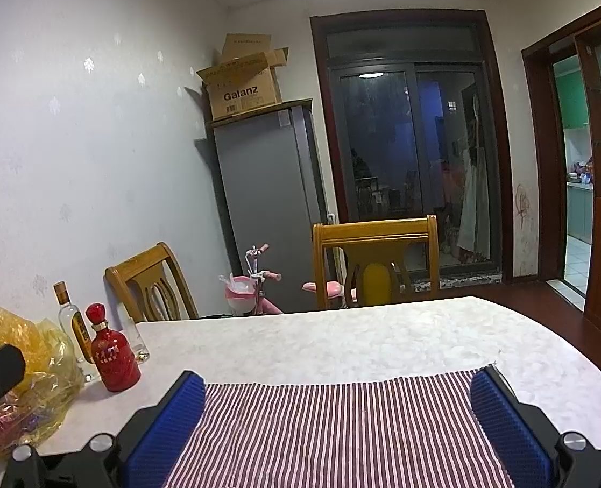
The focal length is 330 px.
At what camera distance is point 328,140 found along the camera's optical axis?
256.9 cm

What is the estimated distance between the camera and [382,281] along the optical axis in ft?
3.369

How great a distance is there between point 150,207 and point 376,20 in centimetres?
231.9

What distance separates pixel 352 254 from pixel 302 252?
1.002m

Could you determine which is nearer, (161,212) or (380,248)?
(380,248)

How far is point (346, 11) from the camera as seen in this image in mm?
2259

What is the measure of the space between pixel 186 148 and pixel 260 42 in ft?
3.111

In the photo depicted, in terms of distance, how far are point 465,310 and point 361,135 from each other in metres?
2.214

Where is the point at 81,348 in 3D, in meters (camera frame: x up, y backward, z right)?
(-0.238, -0.659, -0.556)

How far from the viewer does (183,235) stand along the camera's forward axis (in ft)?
5.466

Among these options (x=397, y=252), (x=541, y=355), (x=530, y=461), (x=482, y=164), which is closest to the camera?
(x=530, y=461)

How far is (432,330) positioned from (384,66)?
2498mm

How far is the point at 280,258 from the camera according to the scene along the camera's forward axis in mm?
2069

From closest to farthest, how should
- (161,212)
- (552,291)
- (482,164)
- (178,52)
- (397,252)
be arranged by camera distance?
(397,252)
(161,212)
(178,52)
(552,291)
(482,164)

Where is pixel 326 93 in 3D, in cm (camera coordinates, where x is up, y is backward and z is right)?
(123.3, -248.7, 18.0)

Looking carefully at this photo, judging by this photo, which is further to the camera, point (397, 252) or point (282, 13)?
point (282, 13)

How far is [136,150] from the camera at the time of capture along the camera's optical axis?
131.1 cm

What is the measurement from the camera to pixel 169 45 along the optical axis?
5.090 ft

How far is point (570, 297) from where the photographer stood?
201.9cm

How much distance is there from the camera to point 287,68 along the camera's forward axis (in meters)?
2.473

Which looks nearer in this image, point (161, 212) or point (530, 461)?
point (530, 461)

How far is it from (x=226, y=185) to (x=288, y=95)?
41.48 inches

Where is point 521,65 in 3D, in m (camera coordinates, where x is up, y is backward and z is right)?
(1.642, -2.084, 1.834)
